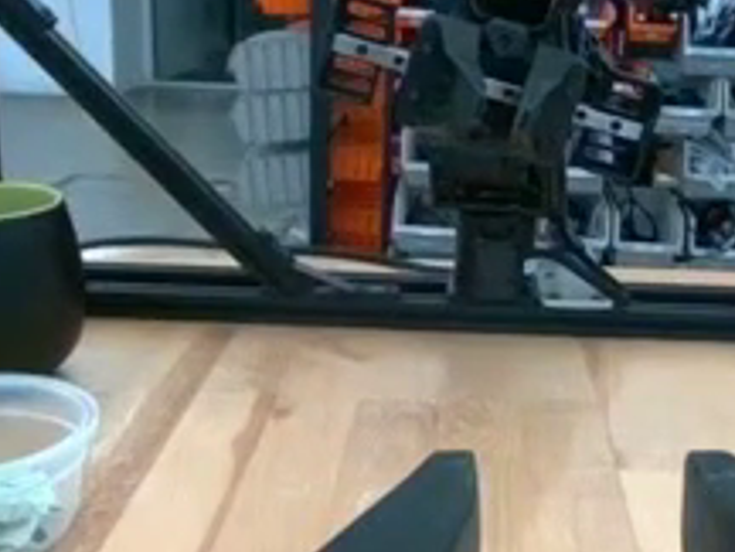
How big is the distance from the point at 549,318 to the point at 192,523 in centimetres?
33.0

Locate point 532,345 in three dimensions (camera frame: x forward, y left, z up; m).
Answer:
(0.737, -0.113, -0.048)

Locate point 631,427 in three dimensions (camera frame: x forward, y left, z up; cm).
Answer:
(60.6, -14.9, -8.5)

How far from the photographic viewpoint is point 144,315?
78.3cm

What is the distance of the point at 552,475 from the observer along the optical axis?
0.549 meters

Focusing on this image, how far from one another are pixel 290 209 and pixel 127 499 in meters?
2.313

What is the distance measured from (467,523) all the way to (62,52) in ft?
2.292

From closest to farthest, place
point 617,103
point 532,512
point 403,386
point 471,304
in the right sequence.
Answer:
1. point 532,512
2. point 617,103
3. point 403,386
4. point 471,304

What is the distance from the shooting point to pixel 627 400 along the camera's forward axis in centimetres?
64.5

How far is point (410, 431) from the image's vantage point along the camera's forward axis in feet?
1.970

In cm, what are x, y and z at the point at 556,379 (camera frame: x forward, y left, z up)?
(67.5, -11.8, -6.5)

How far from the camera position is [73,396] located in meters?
0.511

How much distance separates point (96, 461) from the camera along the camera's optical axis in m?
0.565

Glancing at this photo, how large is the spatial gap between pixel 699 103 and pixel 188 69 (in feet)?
12.215

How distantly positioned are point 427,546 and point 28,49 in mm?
711

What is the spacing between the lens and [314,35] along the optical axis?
264.9 centimetres

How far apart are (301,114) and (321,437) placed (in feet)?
7.258

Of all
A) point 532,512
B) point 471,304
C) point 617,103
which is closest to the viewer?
point 532,512

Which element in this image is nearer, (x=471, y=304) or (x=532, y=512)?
(x=532, y=512)

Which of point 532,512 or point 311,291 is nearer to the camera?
point 532,512

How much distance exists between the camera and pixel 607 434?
1.954 ft

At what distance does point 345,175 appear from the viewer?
2.733 meters
